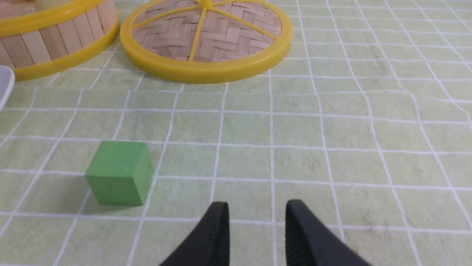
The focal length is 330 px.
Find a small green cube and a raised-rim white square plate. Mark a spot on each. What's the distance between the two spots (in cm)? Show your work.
Small green cube: at (118, 174), depth ≈ 23.2 cm
Raised-rim white square plate: at (7, 75), depth ≈ 33.2 cm
Difference across the image ≈ 17.2 cm
Depth difference = 33.2 - 23.2 = 10.0 cm
Total distance = √(difference across the image² + depth difference²) = √(17.2² + 10.0²) = 19.9 cm
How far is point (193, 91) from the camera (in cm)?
36.4
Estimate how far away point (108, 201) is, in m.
0.252
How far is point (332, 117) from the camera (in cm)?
32.5
